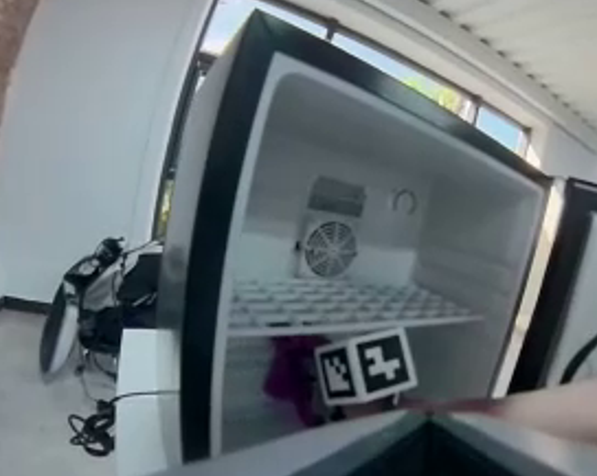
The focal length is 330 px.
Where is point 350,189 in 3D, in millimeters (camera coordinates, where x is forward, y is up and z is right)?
(469, 70, 71)

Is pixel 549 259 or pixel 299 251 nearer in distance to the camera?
pixel 549 259

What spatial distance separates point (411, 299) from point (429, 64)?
9.646 ft

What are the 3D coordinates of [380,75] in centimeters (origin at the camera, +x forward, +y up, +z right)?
(21.5, 11.5, 5.1)

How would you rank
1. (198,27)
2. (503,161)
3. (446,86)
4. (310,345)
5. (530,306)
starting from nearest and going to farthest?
(503,161) < (530,306) < (310,345) < (198,27) < (446,86)

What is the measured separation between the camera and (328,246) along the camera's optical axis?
470 millimetres

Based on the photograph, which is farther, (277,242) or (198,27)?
(198,27)

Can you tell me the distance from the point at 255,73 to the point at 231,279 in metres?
0.126

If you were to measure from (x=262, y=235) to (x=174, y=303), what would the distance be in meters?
0.198

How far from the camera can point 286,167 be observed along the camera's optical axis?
430 mm

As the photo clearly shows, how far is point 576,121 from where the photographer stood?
275.6 centimetres

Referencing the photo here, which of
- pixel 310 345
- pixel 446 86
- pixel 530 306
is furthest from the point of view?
pixel 446 86

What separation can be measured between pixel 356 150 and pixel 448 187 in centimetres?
18.1

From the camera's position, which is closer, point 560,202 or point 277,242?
point 560,202

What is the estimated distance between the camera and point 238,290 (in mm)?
377

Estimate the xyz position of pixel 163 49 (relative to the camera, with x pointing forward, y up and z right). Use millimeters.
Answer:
(2108, 1210, -948)

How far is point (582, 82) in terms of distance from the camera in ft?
6.931

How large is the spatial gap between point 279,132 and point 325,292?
0.677 ft

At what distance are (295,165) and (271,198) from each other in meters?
0.052

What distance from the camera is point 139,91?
7.044 ft

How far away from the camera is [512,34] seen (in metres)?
2.030

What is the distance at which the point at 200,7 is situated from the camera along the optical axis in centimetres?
208.2

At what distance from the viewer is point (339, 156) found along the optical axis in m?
0.451
